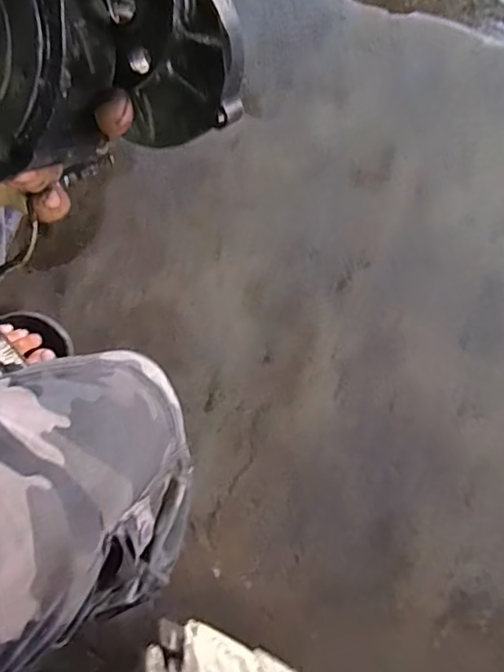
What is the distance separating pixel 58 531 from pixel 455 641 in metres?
0.513

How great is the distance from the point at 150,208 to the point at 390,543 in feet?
1.651

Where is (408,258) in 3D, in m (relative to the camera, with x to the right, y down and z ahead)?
(0.198, -0.120, 0.769)

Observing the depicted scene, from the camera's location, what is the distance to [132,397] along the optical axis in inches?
19.07

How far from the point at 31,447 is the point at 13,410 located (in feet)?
0.116

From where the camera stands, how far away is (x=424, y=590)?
72.3cm

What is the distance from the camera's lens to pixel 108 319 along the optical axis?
707 millimetres

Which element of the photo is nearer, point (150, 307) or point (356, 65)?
point (150, 307)

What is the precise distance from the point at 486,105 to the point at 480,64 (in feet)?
0.223

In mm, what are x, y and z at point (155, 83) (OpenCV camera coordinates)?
(-45, -117, 226)

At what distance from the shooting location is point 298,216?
758 mm

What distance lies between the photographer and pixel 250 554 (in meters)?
0.709

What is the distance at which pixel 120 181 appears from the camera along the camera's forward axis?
0.719 m

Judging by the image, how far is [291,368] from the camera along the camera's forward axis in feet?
2.407

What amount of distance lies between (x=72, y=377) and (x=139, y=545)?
0.475ft

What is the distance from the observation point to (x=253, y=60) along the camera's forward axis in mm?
762

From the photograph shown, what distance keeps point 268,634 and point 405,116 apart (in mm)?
690

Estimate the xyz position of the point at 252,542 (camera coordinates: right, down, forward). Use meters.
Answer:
(-0.014, 0.227, 0.712)

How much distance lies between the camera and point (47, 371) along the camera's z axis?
478 millimetres

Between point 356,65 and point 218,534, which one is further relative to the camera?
point 356,65
